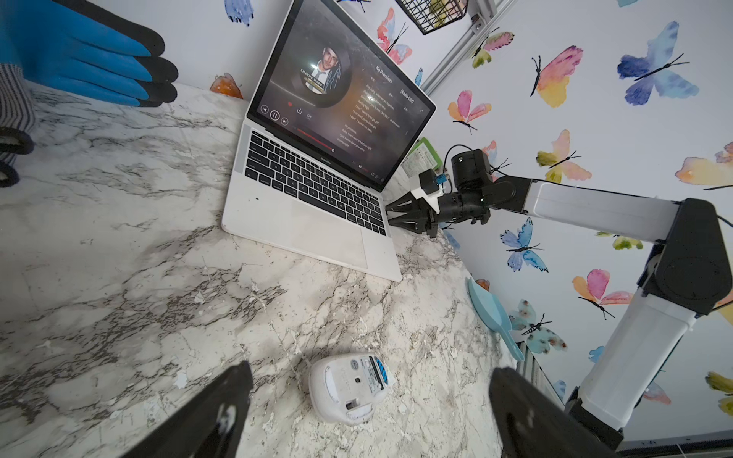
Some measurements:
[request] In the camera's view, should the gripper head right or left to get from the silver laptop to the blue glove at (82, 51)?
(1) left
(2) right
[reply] (1)
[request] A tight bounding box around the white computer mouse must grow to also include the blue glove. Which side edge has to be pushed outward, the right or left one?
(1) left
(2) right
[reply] (1)
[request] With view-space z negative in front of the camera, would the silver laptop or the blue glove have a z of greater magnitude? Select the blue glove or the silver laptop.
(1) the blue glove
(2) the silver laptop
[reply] (2)
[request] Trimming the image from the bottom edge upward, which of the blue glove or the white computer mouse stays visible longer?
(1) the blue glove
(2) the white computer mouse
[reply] (1)
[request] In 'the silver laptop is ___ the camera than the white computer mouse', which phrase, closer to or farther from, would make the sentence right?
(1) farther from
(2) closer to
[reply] (1)
